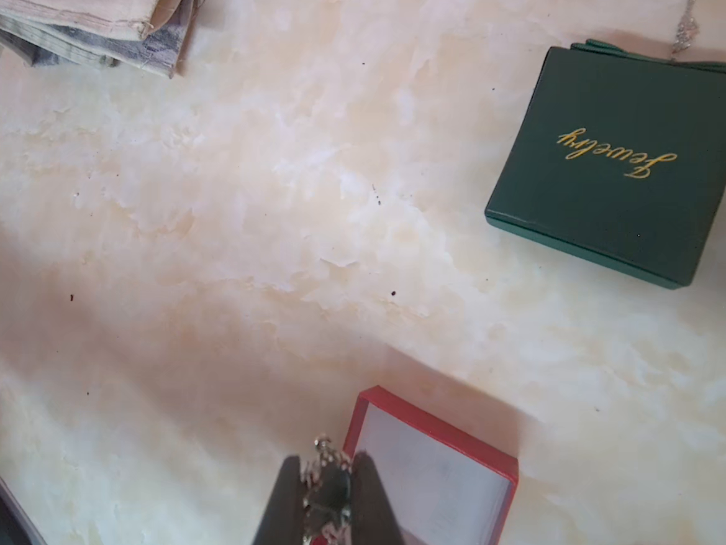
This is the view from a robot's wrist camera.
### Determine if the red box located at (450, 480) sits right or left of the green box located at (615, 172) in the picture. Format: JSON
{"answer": "left"}

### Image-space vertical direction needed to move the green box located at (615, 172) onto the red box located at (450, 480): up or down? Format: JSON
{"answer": "down"}

